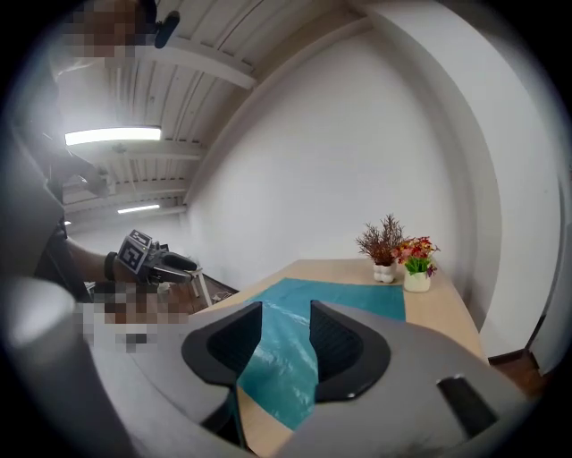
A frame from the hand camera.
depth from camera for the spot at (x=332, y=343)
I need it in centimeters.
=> about 6.4 cm
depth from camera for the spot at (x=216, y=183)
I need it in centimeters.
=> about 205.2 cm
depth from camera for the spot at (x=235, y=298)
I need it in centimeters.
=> about 66.7 cm
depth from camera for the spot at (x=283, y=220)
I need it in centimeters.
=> about 129.0 cm
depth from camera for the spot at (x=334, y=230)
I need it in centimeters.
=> about 97.8 cm
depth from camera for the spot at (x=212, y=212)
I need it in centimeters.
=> about 232.8 cm
